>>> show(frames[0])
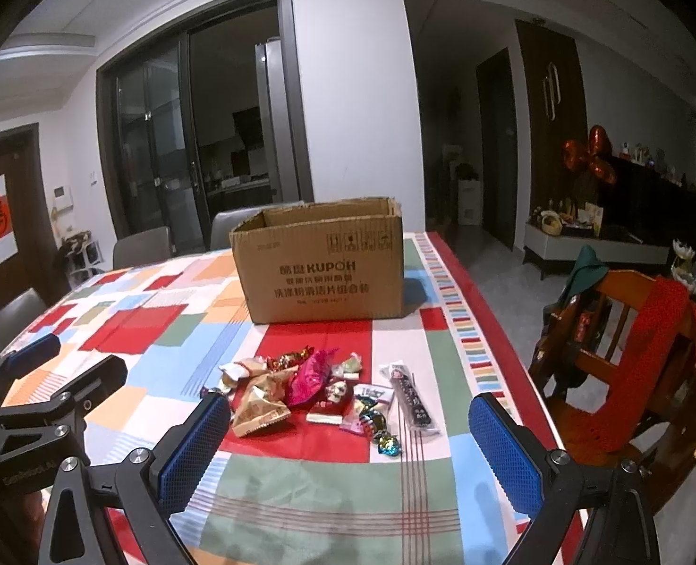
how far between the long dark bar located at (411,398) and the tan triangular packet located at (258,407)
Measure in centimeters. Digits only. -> 14.7
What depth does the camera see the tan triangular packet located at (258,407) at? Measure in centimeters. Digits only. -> 24.7
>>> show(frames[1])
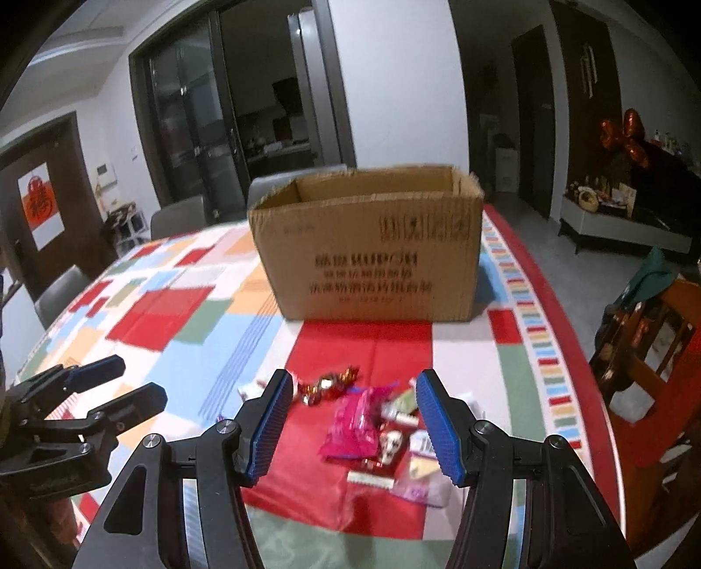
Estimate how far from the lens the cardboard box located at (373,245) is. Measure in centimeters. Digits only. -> 25.1
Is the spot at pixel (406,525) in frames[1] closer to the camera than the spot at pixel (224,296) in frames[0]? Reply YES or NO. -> YES
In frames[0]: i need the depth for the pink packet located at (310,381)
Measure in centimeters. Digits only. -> 26.8
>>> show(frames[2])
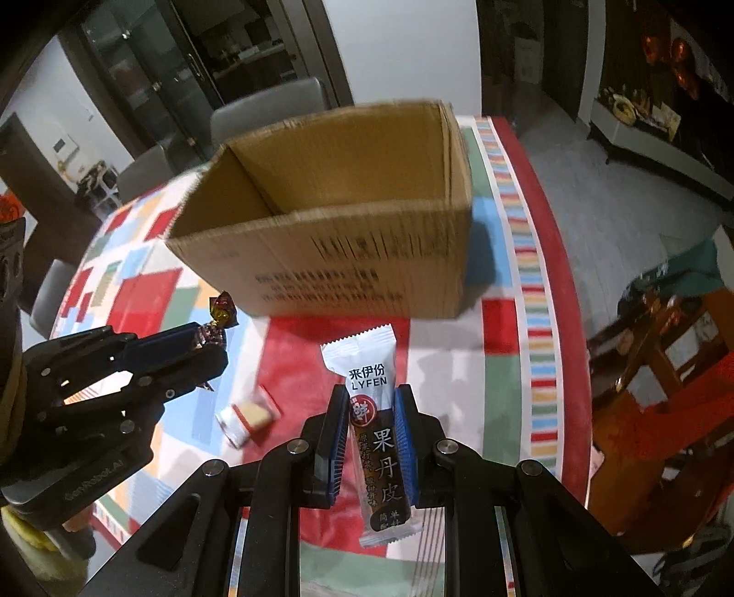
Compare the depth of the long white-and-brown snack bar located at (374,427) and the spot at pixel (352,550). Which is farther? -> spot at pixel (352,550)
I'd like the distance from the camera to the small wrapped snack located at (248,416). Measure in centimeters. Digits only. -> 24.7
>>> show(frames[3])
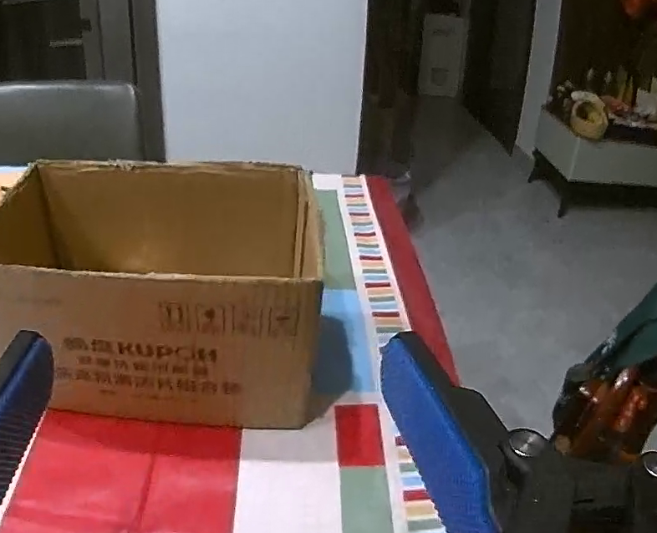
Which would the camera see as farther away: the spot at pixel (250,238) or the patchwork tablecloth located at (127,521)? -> spot at pixel (250,238)
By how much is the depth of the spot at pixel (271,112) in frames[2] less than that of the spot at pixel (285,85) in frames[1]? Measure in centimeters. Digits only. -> 209.5
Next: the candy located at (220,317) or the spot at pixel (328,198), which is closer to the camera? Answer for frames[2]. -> candy located at (220,317)
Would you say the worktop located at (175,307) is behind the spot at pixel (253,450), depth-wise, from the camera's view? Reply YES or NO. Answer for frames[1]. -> YES
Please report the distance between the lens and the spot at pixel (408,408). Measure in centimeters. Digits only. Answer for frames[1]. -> 21.4
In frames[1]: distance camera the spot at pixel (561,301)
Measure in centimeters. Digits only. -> 127.5
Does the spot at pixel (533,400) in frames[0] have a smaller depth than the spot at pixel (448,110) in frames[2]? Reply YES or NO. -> NO
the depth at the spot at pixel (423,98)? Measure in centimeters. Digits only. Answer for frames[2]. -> 98.9
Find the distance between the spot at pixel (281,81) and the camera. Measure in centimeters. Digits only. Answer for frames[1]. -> 258.5
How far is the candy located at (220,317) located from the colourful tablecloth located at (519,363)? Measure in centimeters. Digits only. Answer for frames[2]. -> 24.2
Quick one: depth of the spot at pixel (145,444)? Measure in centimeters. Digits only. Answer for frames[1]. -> 5.7
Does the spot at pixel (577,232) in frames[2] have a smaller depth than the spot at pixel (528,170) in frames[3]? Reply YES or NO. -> YES
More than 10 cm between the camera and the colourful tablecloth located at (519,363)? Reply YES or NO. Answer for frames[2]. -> YES
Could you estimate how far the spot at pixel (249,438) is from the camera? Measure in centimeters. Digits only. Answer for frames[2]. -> 25.3
